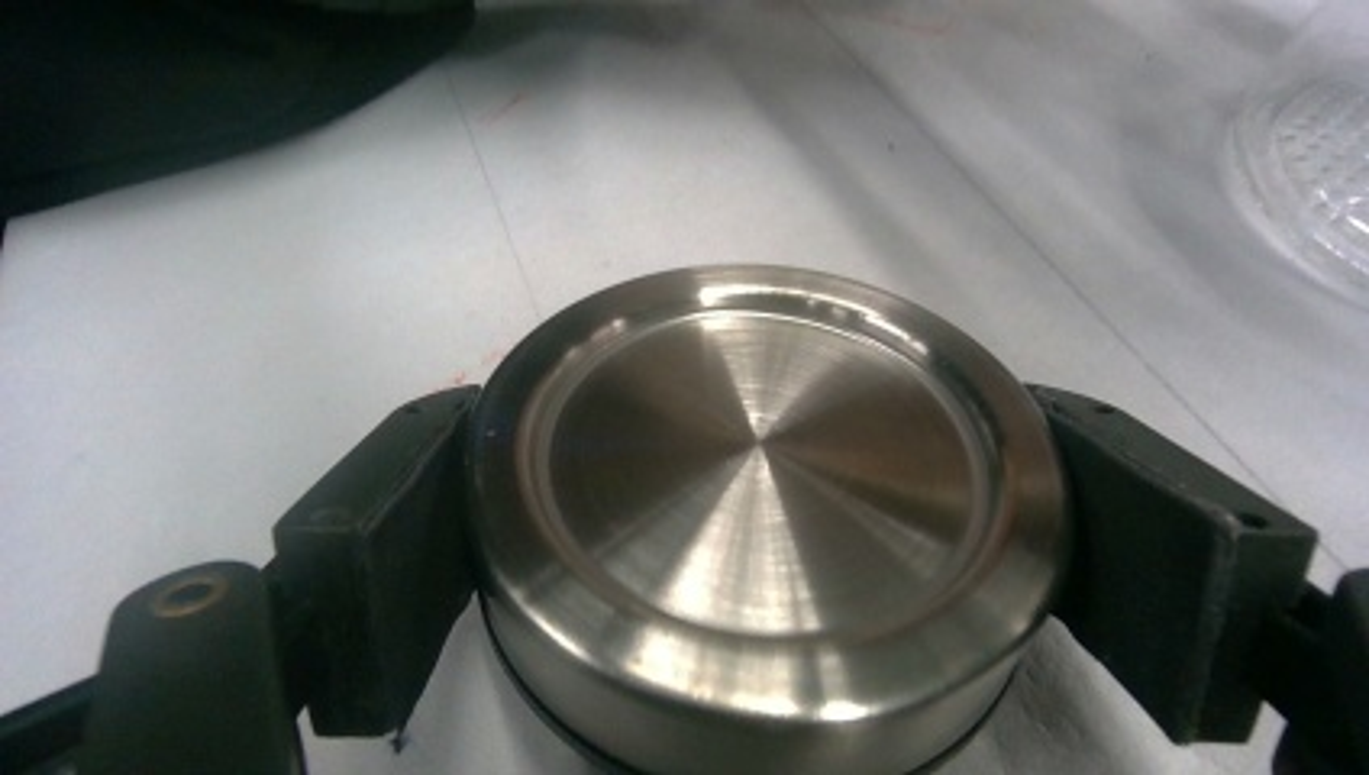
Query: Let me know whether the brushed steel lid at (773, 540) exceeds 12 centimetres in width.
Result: No
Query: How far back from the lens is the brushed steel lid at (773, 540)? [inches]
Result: 2.8
